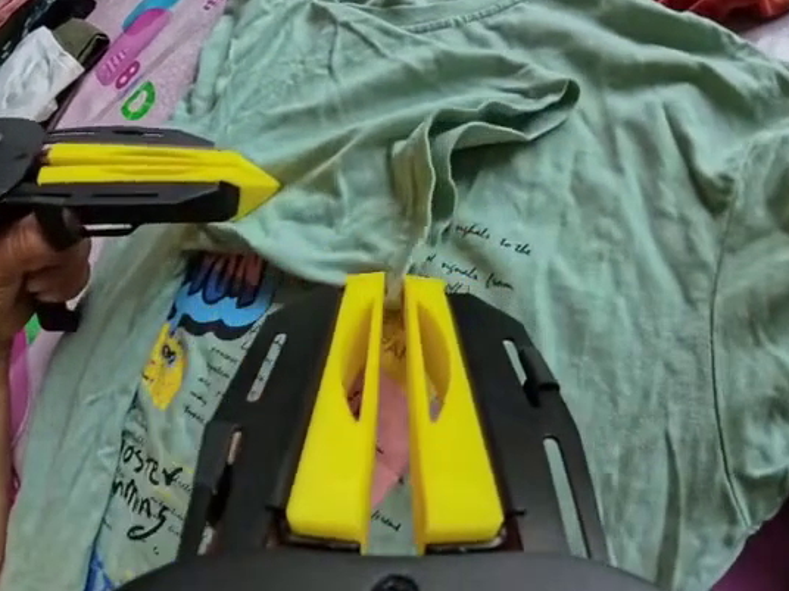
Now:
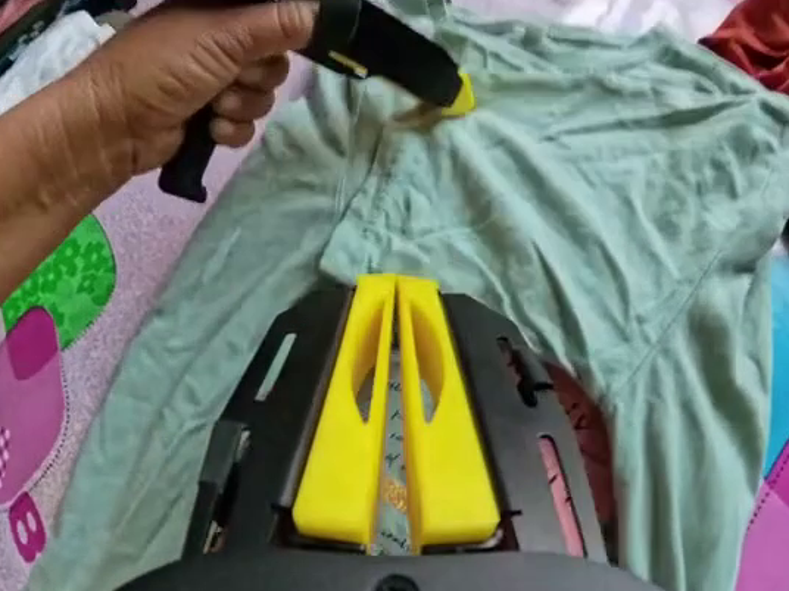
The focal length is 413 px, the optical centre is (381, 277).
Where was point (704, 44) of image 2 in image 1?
out of view
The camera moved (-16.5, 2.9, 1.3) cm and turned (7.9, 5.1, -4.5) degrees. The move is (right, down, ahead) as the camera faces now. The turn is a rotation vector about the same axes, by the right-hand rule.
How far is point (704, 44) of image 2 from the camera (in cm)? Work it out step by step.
Match in image 1: out of view, so can't triangulate
Depth ≈ 36.1 cm
